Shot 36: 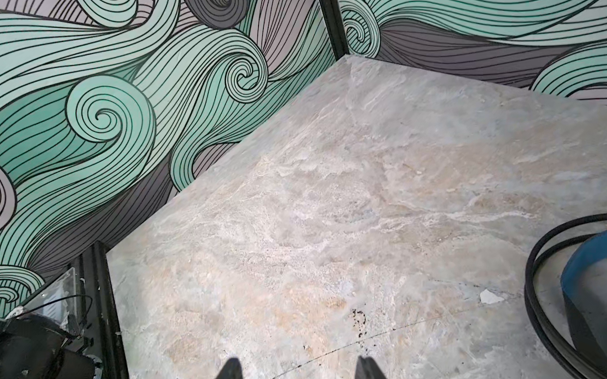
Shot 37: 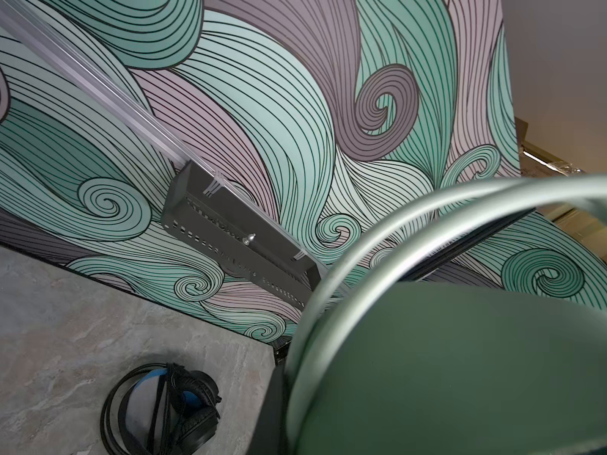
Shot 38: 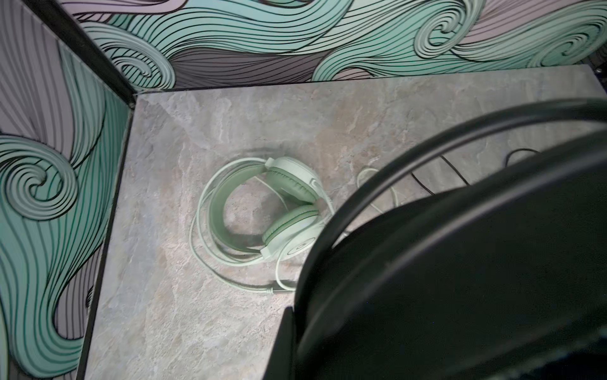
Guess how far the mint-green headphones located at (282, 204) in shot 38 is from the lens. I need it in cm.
Approximately 42.4 cm.
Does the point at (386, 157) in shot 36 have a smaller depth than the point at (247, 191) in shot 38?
No.
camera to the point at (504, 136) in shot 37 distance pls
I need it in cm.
Approximately 63.4 cm.
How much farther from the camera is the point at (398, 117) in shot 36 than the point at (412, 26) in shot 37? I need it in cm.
10.5 cm.
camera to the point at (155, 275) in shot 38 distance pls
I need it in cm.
Approximately 38.2 cm.
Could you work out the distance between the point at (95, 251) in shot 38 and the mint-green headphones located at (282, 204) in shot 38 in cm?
Approximately 38.9 cm.
